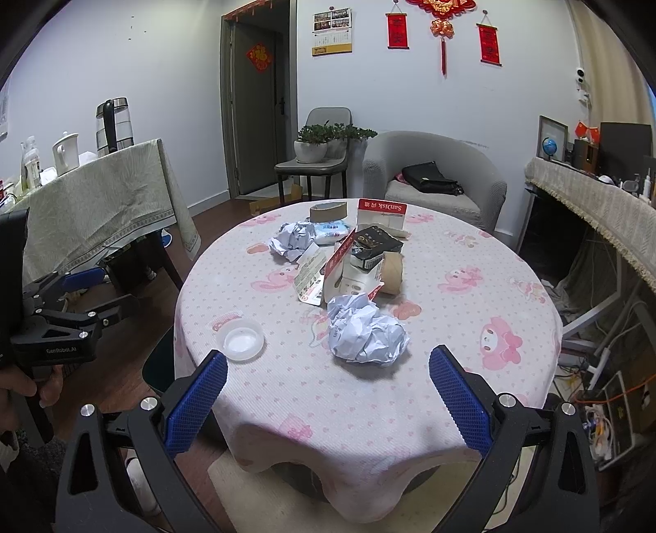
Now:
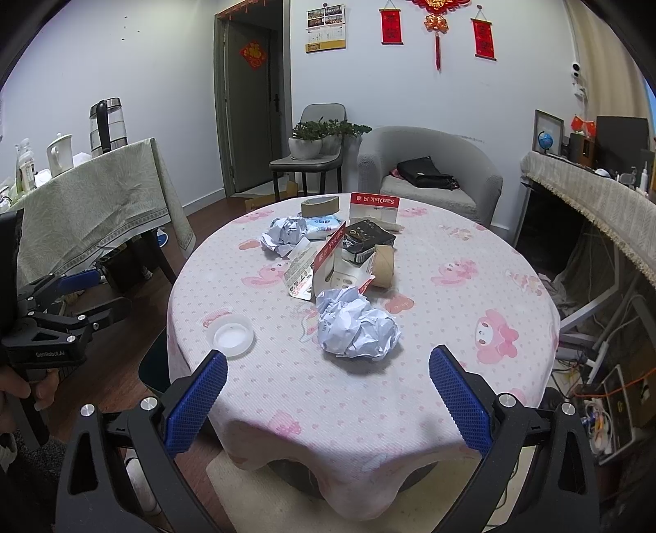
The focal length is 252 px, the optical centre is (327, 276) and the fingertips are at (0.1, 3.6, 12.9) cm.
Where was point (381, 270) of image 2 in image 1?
[389, 277]
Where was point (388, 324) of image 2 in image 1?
[398, 331]
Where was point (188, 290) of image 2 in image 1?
[196, 293]
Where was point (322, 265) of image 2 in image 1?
[332, 271]
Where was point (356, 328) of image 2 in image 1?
[367, 334]
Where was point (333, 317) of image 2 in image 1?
[344, 324]
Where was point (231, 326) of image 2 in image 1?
[242, 331]
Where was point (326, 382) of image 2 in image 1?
[336, 386]
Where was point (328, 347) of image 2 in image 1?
[338, 352]
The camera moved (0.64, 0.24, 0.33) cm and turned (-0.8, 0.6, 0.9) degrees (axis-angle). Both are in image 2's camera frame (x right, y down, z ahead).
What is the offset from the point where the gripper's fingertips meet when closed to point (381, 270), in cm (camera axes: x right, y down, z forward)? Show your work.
In image 1: (389, 277)
Lens distortion: small
Without the rotation = (389, 277) rotated by (0.8, -0.6, -0.9) degrees = (386, 273)
Parallax in x = 386 - 381 = 5 px, too small to triangulate
Estimated depth ≈ 22.8 cm
Right of the camera = (x - centre x) × depth / focal length = (381 - 327) × 22.8 / 252 = 4.9 cm
Down from the camera = (y - centre y) × depth / focal length = (270 - 276) × 22.8 / 252 = -0.5 cm
Offset = (right, down, depth) - fingertips = (4.9, -0.5, 22.8) - (0.1, 3.6, 12.9) = (4.8, -4.1, 9.9) cm
Would closing now pinch that exact spot? no
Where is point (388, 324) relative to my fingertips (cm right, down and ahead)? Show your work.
In image 1: (398, 331)
Lens distortion: small
Without the rotation = (398, 331) rotated by (0.8, -0.6, -0.9) degrees = (396, 326)
Parallax in x = 396 - 388 = 8 px, too small to triangulate
Estimated depth ≈ 16.9 cm
Right of the camera ≈ 4.2 cm
Down from the camera ≈ 3.4 cm
Offset = (right, down, depth) - fingertips = (4.2, 3.4, 16.9) - (0.1, 3.6, 12.9) = (4.1, -0.2, 4.0) cm
Would closing now pinch that exact spot? no
